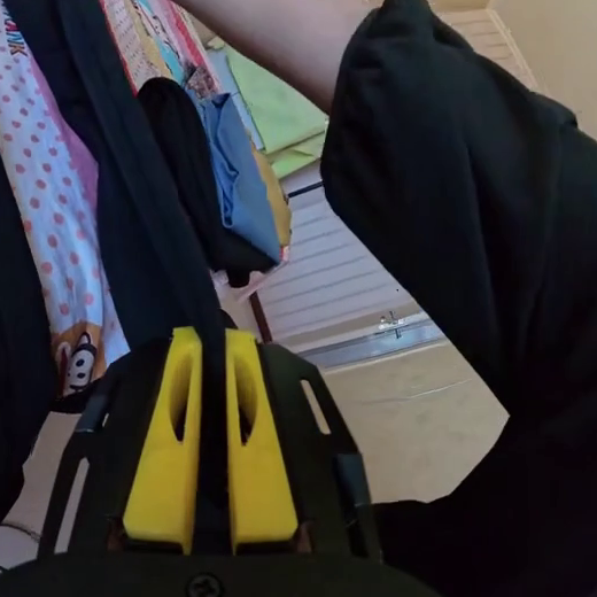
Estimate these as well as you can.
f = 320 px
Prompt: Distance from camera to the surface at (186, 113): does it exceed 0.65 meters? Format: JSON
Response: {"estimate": false}

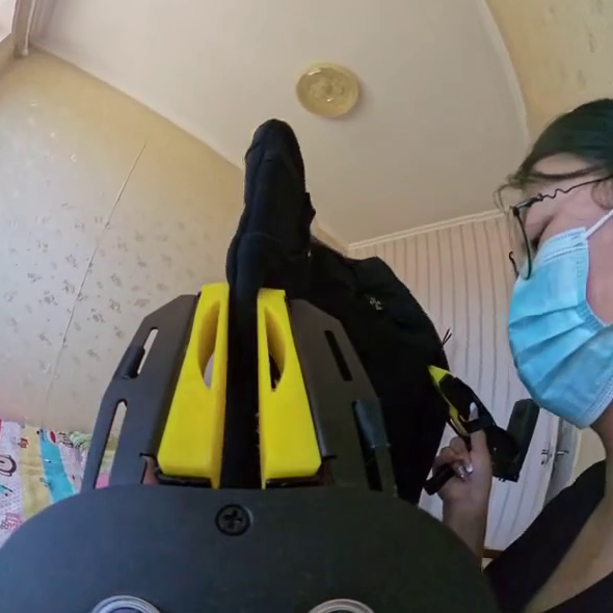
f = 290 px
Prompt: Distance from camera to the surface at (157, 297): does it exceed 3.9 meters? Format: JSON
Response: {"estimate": false}

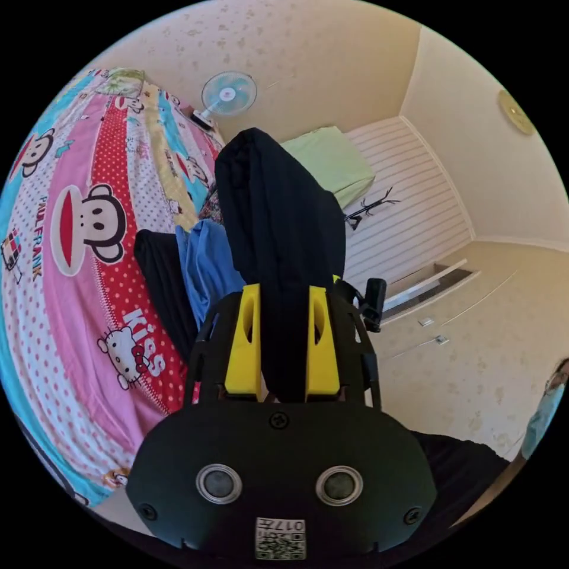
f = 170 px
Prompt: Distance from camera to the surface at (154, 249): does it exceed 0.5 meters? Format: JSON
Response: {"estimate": false}

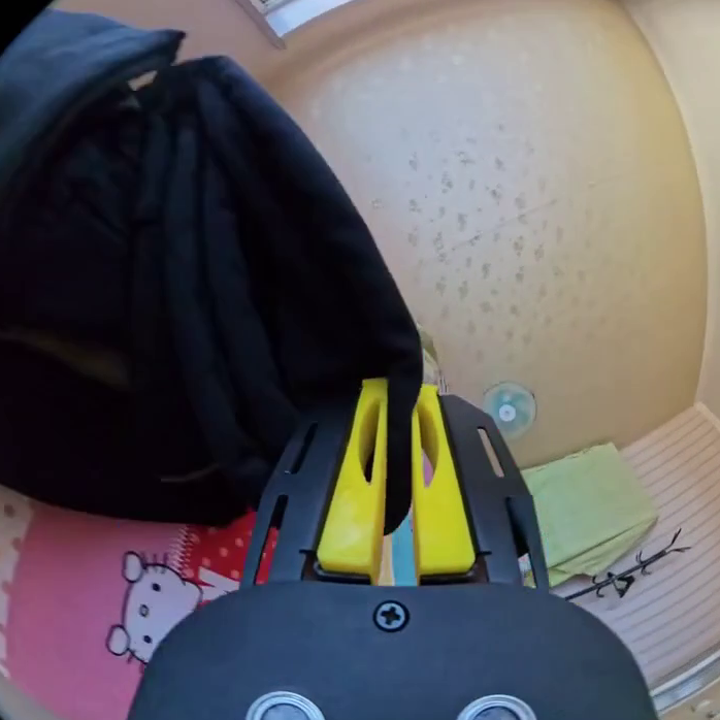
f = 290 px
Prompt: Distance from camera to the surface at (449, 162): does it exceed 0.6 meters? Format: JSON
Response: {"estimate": true}

